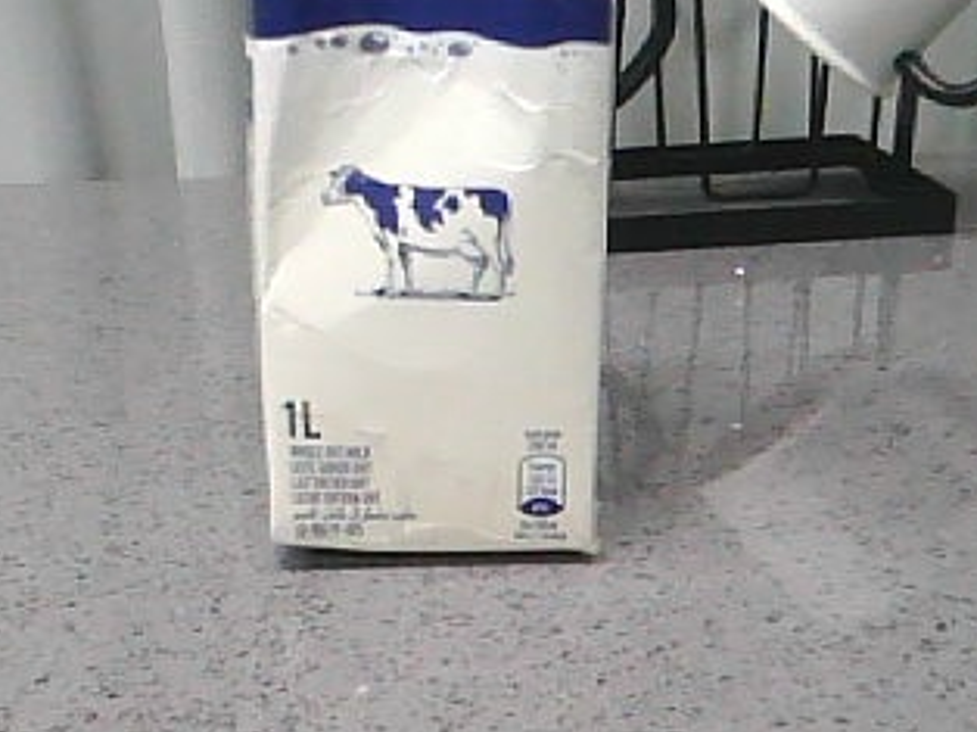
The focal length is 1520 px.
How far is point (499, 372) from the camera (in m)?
0.32
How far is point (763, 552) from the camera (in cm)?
34.5
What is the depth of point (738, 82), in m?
0.71
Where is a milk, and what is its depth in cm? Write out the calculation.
Pixel: (427, 29)
Edge pixels: (253, 224), (602, 224)
Apparent span = 602 - 253 = 349 px
Actual span ≈ 7.1 cm
Distance from the camera = focal length × actual span / apparent span = 1520 × 7.1 / 349 = 30.9 cm
